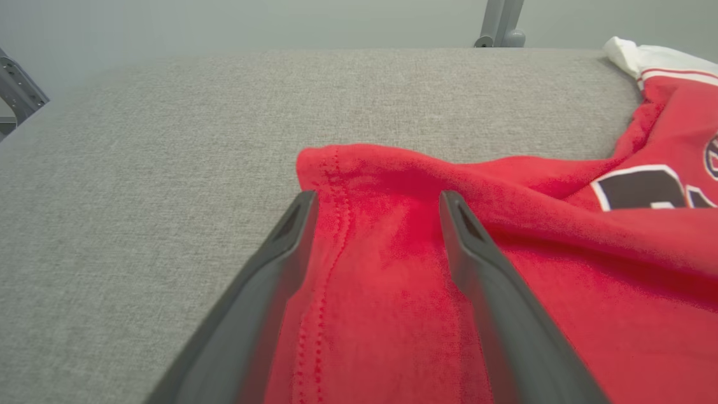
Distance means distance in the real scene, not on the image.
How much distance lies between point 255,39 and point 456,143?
0.533 m

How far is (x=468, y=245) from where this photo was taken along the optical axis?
81 mm

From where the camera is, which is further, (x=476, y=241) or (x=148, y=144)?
(x=148, y=144)

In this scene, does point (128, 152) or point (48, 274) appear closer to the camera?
point (48, 274)

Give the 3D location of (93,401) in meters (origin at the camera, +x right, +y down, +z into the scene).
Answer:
(-0.102, 0.077, 0.120)

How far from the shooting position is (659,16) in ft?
1.633

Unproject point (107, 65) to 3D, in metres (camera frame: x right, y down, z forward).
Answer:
(-0.515, -0.280, 0.615)

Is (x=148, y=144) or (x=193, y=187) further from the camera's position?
(x=148, y=144)

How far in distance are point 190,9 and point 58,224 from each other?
51.8 cm

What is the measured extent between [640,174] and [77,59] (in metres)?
0.894

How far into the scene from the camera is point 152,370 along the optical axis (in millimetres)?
124

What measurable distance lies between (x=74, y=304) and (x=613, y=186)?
0.246 metres

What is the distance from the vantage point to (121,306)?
0.140 m

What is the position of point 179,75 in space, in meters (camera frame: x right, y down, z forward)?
(-0.159, -0.112, 0.269)

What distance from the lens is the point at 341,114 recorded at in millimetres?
209

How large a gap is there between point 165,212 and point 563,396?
0.604 feet

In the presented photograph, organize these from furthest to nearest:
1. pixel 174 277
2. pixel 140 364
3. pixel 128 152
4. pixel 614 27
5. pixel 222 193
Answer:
pixel 614 27 → pixel 128 152 → pixel 222 193 → pixel 174 277 → pixel 140 364

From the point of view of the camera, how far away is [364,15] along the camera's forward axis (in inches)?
20.65

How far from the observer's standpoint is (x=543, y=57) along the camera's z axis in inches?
10.16

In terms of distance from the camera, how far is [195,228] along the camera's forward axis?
0.529 feet

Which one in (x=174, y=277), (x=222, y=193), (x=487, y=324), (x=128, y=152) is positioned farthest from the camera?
(x=128, y=152)

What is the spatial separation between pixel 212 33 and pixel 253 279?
64.0 centimetres

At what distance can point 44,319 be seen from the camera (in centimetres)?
14.0
